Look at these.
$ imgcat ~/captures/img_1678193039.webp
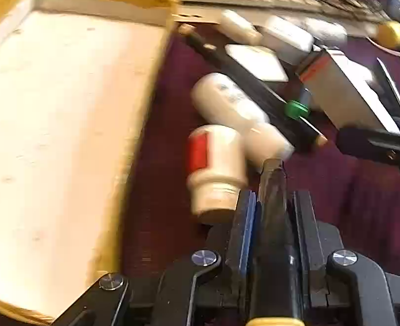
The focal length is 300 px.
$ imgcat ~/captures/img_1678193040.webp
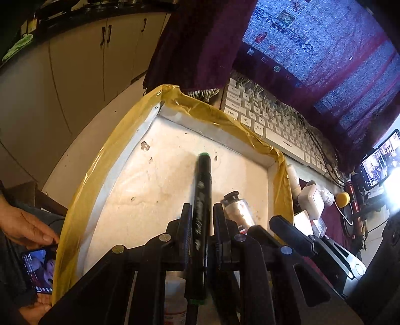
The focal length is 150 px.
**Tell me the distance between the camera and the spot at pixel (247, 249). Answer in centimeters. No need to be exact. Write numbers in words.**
seven centimetres

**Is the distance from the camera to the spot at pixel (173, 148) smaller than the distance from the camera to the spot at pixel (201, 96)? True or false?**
true

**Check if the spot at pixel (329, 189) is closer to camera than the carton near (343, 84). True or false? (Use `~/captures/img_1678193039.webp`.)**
false

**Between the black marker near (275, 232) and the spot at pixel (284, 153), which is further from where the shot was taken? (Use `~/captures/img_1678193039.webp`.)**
the spot at pixel (284, 153)

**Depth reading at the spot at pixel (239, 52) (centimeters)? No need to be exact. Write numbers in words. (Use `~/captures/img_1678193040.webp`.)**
nineteen centimetres

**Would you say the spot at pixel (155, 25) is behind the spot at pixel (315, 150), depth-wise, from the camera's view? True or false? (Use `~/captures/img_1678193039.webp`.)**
true

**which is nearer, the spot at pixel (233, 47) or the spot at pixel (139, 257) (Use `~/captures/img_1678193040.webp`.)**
the spot at pixel (139, 257)

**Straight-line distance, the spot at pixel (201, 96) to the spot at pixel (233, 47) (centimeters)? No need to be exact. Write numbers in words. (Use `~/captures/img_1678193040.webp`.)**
eight centimetres

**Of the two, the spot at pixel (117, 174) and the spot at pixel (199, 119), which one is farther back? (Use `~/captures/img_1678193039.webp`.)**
the spot at pixel (199, 119)

